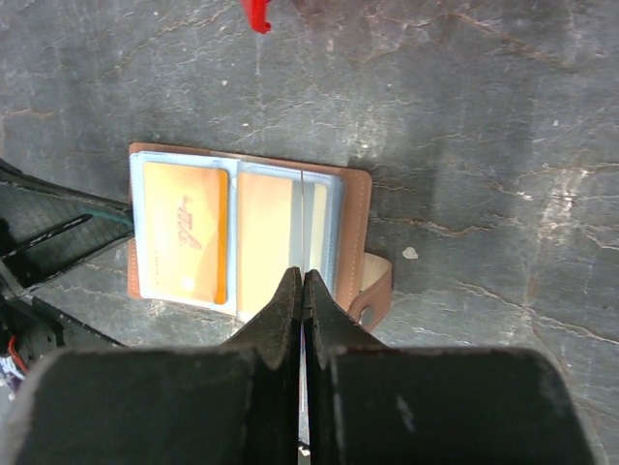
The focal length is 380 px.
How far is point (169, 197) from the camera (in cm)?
22.8
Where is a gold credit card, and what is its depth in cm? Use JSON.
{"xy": [186, 215], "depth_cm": 22.7}
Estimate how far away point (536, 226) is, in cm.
15.7
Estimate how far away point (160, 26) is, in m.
0.221
